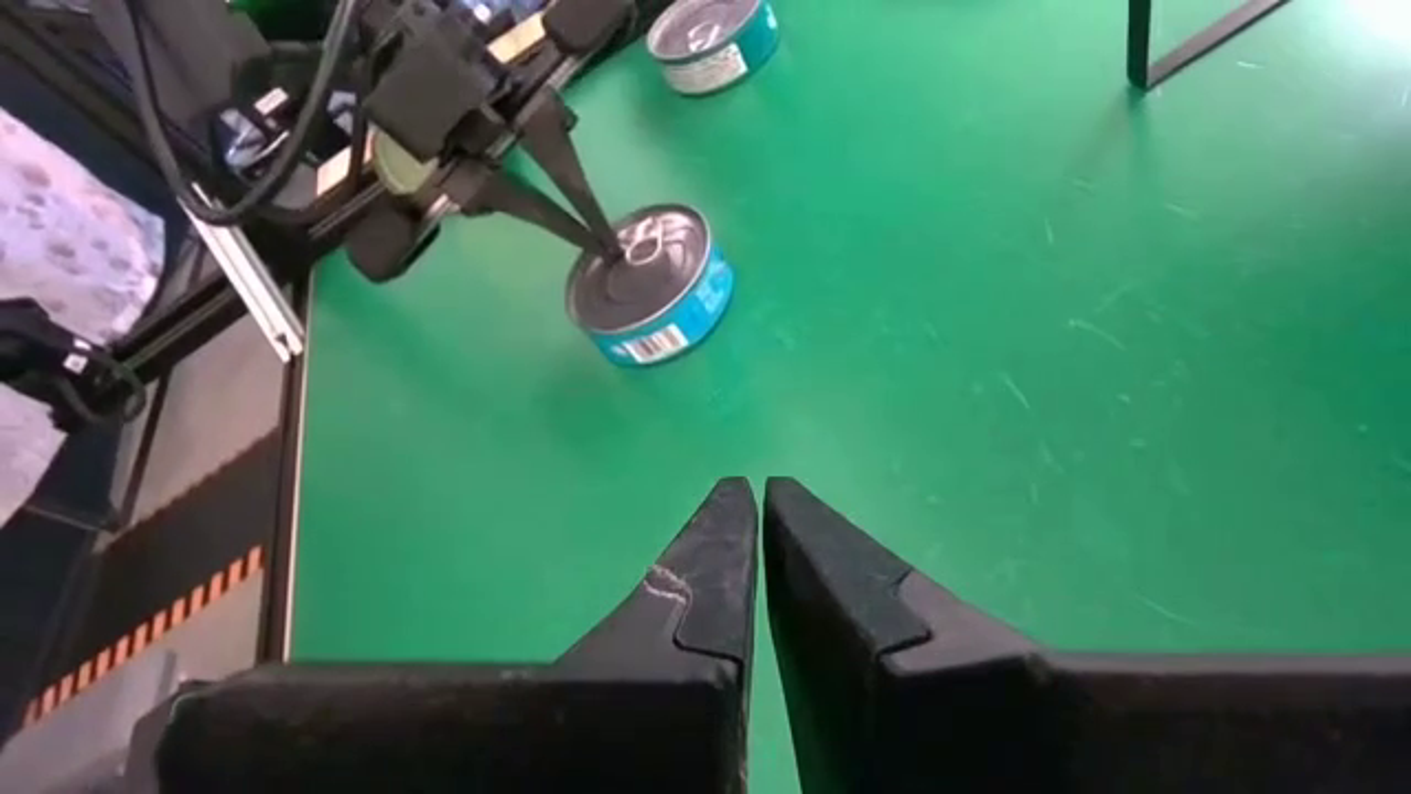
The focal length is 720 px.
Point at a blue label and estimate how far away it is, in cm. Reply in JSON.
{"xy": [688, 320], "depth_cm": 35.3}
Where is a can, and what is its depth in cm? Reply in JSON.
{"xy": [649, 298], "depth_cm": 35.2}
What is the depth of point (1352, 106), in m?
0.28
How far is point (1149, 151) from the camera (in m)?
0.31
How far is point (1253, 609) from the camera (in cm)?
20.7
